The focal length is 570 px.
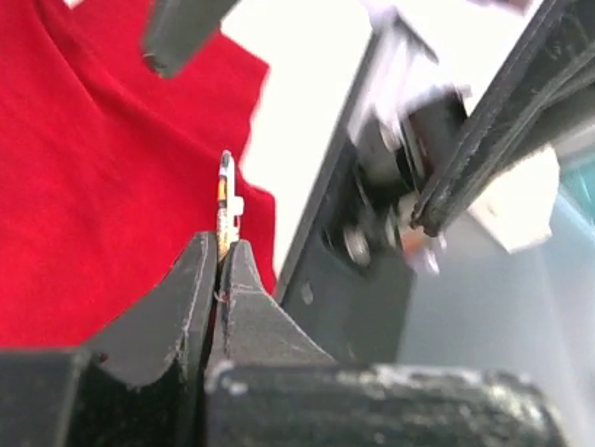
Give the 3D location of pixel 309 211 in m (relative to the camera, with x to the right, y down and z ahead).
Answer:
(0.010, -0.012, 0.554)

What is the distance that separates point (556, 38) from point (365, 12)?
0.675m

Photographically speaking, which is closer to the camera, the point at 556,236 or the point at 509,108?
the point at 509,108

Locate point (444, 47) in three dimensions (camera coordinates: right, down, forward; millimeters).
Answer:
(208, -251, 822)

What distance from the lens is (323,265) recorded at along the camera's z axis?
0.538 m

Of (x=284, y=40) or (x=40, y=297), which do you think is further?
(x=284, y=40)

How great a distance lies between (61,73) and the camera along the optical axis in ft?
1.378

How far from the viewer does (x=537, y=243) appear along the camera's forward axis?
2.690ft

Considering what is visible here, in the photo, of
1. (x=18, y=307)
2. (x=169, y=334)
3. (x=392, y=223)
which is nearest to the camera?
(x=169, y=334)

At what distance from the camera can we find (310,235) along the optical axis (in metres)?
0.541

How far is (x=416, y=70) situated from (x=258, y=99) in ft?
1.029

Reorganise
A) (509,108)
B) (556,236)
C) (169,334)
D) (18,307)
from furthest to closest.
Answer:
(556,236)
(18,307)
(509,108)
(169,334)

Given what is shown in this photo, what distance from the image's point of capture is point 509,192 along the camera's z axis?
2.304ft

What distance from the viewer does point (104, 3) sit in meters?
0.477

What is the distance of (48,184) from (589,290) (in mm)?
770

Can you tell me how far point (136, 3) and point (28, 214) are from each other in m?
0.235

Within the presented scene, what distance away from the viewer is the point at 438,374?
3.5 cm

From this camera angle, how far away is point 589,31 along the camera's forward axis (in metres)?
0.128

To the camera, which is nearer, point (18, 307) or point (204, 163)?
point (18, 307)

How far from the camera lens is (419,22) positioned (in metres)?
0.806

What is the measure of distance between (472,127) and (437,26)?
72.4 cm

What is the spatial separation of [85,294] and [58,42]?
0.666ft

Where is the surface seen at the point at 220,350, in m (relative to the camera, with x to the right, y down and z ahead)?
(-0.011, 0.017, 0.078)
